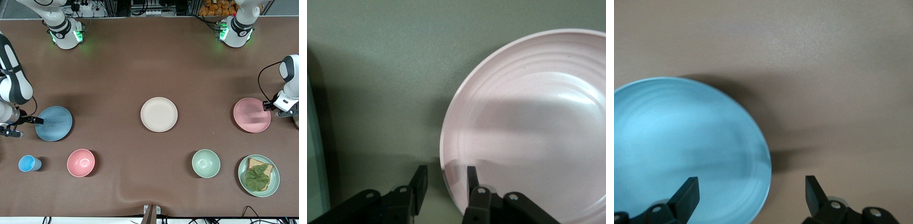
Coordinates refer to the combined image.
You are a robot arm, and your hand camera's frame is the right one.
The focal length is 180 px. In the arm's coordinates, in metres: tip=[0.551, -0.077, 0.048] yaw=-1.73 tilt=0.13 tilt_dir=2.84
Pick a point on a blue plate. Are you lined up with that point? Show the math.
Blue plate: pixel (684, 149)
Where the gripper would land: (755, 157)
Gap right in the image ≈ -0.082 m
Gap up in the image ≈ 0.007 m
Image right, in the arm's axes = (cos(yaw), sin(yaw)) = (cos(-1.73), sin(-1.73)) = (-0.159, -0.987)
Image up, in the arm's axes = (-sin(yaw), cos(yaw)) = (0.987, -0.159)
Move = gap right × image right + gap up × image up = -0.082 × (-0.159, -0.987) + 0.007 × (0.987, -0.159) = (0.020, 0.080) m
Goal = tip + move = (0.551, -0.077) + (0.020, 0.080) = (0.571, 0.003) m
Distance to move = √(0.020² + 0.080²) = 0.082 m
Lined up (within 0.02 m)? 0.082 ≥ 0.02, so no
